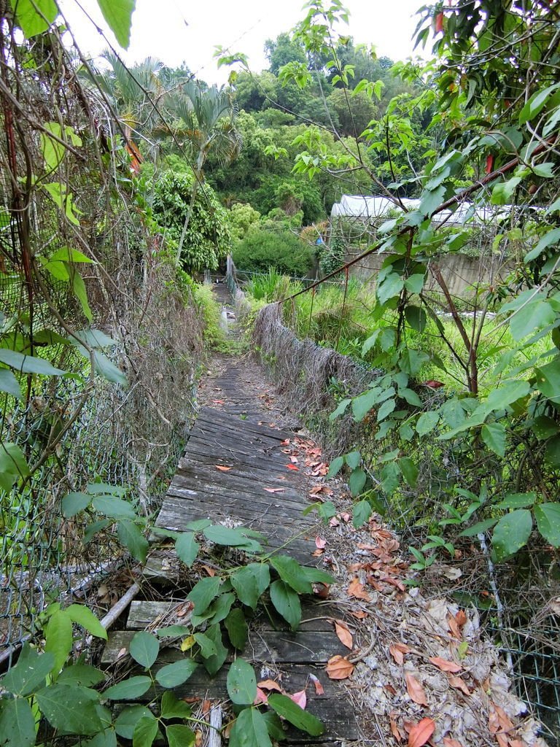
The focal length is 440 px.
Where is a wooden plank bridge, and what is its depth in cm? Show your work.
Location: (257, 513)
Edge pixels: (213, 381), (290, 740)
Apparent size = sqrt((290 - 213)**2 + (740 - 381)**2) = 367 px
Actual size ~ 207.9 cm
Distance = focal length * actual size / apparent size = 440 * 207.9 / 367 = 249.3 cm
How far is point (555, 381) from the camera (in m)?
1.428
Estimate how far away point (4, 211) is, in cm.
126.9
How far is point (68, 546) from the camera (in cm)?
166.2
